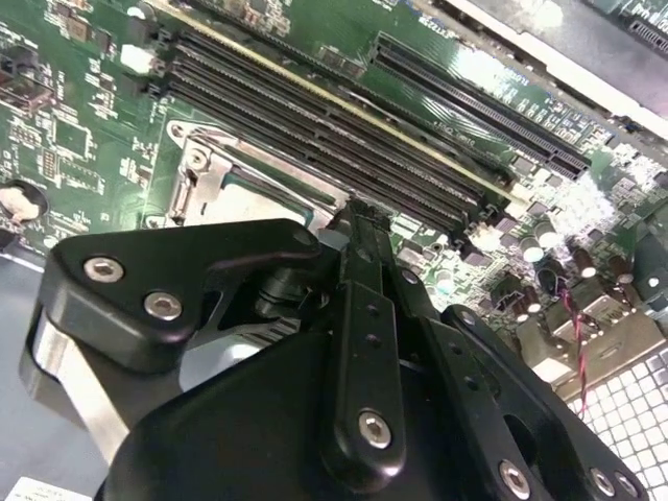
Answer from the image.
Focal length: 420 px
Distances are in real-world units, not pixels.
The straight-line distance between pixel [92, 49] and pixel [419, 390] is 17 centimeters.
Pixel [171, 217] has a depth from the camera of 20 centimeters.
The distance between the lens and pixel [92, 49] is 16 centimeters.
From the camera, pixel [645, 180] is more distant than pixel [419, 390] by 7 centimeters.
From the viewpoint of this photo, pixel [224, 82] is 16 centimeters away.
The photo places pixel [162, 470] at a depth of 5 centimeters.
